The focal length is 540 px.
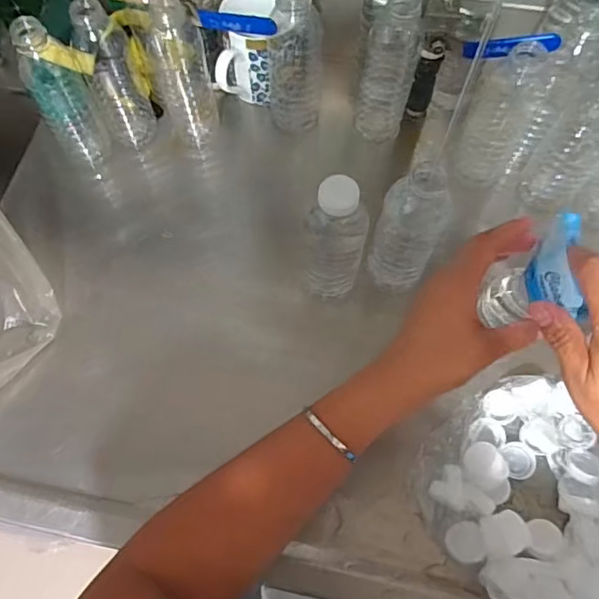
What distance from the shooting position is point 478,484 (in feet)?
1.53

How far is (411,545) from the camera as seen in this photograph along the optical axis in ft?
1.54

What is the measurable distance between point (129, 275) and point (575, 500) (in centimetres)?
47.7

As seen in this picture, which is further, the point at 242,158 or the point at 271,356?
the point at 242,158

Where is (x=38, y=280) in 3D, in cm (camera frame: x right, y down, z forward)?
(-26.9, -2.0, 54.0)

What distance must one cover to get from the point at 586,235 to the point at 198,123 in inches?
18.48

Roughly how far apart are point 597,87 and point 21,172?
62.9 cm

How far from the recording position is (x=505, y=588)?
43.0 centimetres

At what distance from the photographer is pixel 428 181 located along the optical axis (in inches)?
16.80

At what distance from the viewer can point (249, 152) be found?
0.69m

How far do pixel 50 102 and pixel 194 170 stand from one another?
181 millimetres

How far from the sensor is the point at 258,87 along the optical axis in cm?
63.5

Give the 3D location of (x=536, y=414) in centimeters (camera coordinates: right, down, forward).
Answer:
(21.6, 10.4, 49.9)

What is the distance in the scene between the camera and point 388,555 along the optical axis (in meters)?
0.46

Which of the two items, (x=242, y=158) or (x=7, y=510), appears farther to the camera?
(x=242, y=158)

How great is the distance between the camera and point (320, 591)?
0.45 meters

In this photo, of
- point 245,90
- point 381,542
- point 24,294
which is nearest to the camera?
point 381,542

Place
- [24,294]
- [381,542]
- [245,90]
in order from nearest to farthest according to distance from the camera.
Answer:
[381,542] → [24,294] → [245,90]

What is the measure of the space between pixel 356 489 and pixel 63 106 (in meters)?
0.50

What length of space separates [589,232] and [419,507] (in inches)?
14.60

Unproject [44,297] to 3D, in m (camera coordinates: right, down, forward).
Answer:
(-0.268, -0.003, 0.551)

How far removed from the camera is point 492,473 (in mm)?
467

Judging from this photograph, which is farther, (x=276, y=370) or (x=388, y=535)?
(x=276, y=370)
